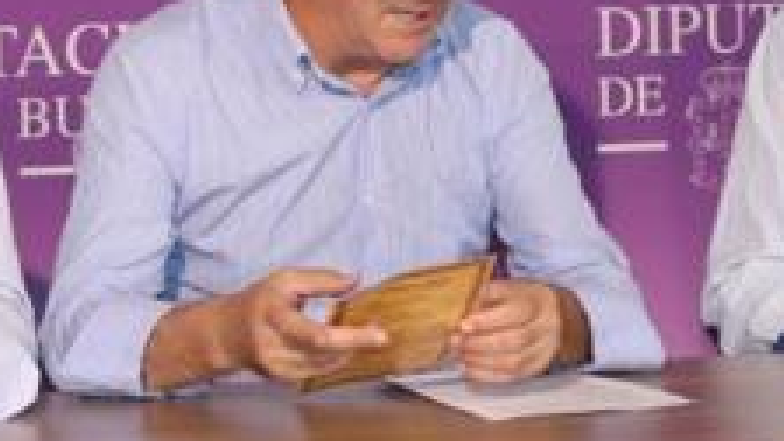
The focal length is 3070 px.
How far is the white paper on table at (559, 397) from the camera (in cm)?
327.3
